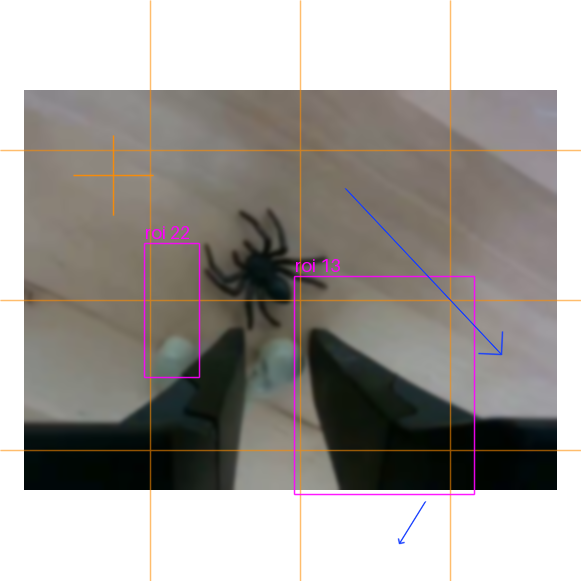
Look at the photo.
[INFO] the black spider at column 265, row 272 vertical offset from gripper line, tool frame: up 2.5cm
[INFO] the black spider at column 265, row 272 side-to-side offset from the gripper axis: left 0.7cm
